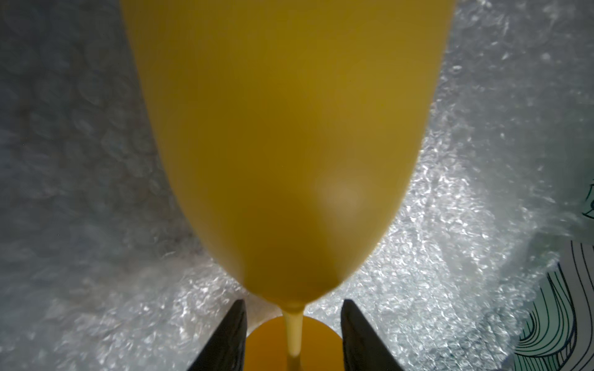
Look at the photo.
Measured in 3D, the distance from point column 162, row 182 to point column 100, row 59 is 4.6 cm.
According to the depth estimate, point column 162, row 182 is 9.4 cm from the camera.
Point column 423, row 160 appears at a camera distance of 13.4 cm.
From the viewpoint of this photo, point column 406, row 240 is 15.4 cm away.
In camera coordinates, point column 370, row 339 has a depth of 7.0 cm.
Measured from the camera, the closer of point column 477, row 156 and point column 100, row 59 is point column 100, row 59.
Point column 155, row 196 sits 9.4 cm from the camera.
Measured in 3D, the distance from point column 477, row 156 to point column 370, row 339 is 13.6 cm.
